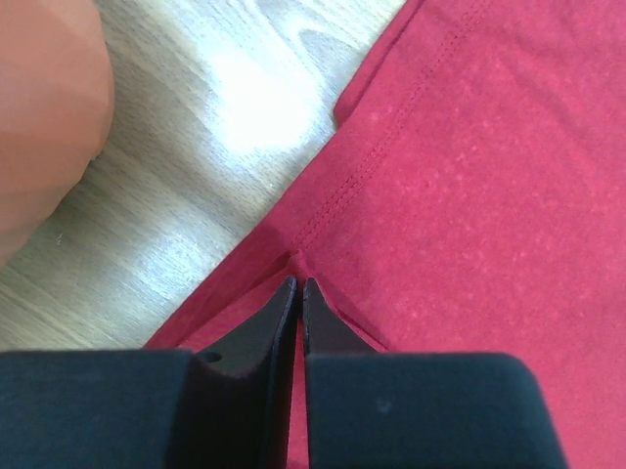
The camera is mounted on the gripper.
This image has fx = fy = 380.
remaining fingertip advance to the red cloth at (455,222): 4.5 cm
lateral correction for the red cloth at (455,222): right
